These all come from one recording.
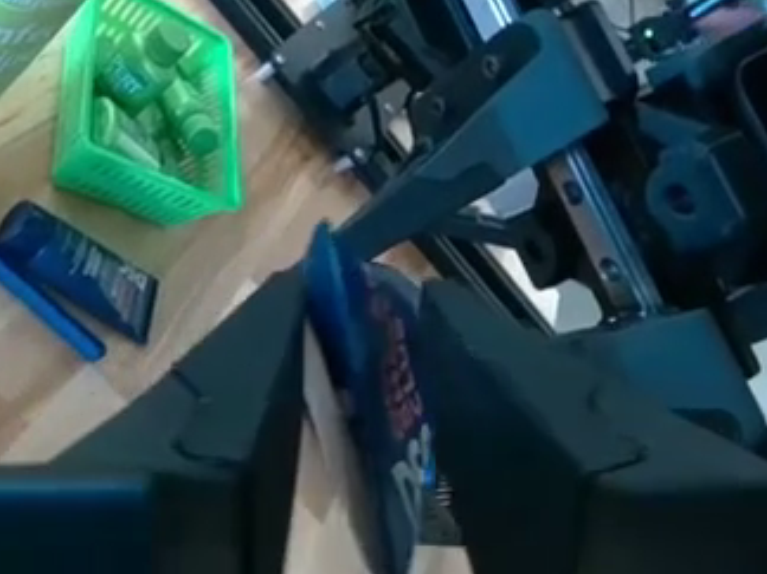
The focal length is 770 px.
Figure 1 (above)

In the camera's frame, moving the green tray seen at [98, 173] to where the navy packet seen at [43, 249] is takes 0.019 m to the left, 0.041 m down and 0.039 m back.
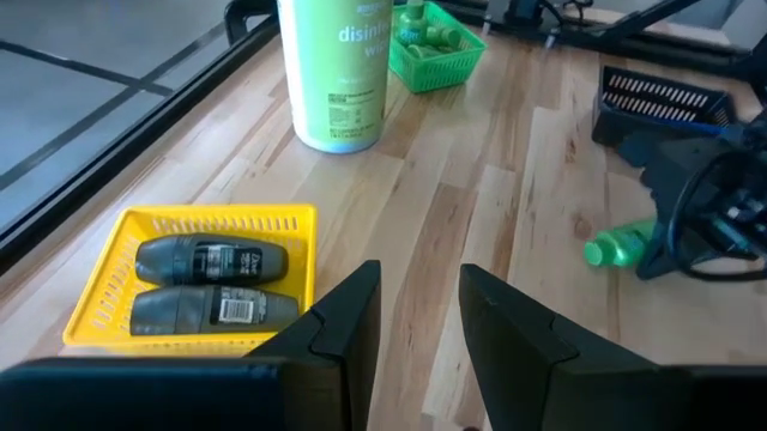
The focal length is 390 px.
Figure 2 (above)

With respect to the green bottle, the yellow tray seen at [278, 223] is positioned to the left in the frame.
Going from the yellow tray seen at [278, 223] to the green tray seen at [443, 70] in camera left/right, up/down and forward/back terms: 0.167 m to the right, 0.200 m up and 0.191 m forward.
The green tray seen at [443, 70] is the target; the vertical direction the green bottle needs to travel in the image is up.
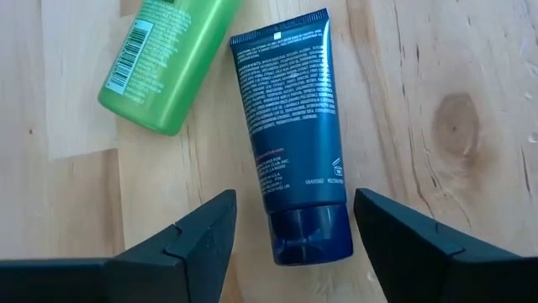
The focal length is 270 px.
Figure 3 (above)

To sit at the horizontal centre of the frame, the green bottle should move right.
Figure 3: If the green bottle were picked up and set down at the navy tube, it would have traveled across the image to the right.
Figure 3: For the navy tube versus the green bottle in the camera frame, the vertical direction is down.
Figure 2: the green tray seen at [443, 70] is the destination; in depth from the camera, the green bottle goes farther
